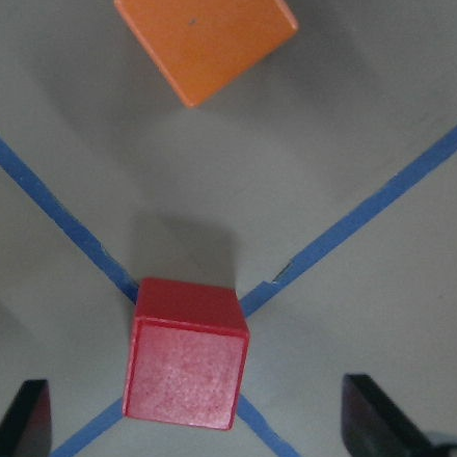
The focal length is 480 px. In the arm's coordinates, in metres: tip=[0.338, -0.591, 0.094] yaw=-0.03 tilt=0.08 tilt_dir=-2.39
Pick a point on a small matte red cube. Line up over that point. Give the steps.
Small matte red cube: pixel (190, 333)
Spot straight below the gripper: (191, 334)
Gap right in the picture ≈ 0.000 m
Gap up in the picture ≈ 0.000 m
Picture right, in the arm's axes = (cos(yaw), sin(yaw)) = (cos(-0.03), sin(-0.03)) = (1.000, -0.030)
Picture up, in the arm's axes = (-sin(yaw), cos(yaw)) = (0.030, 1.000)
Move = gap right * picture right + gap up * picture up = 0.000 * (1.000, -0.030) + 0.000 * (0.030, 1.000) = (0.000, 0.000) m
Goal = tip + move = (0.338, -0.591) + (0.000, 0.000) = (0.338, -0.591) m
Distance to move = sqrt(0.000^2 + 0.000^2) = 0.000 m
Lined up before moving (within 0.02 m)? 0.000 < 0.02, so yes
